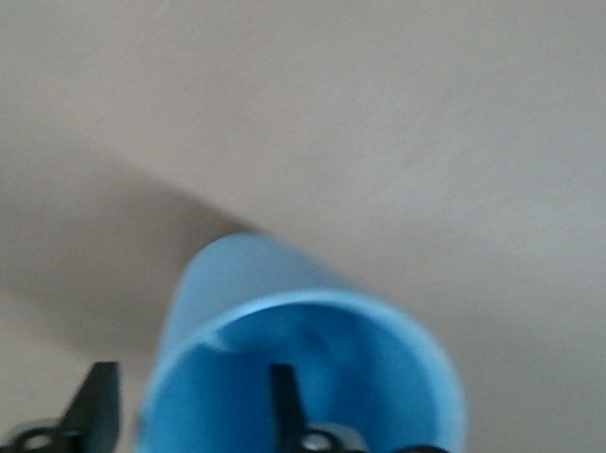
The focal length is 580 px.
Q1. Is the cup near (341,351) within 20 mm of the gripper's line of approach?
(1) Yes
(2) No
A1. (2)

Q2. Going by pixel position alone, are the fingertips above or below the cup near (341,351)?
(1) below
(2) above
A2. (1)

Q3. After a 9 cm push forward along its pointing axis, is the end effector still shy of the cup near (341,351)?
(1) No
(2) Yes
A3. (1)

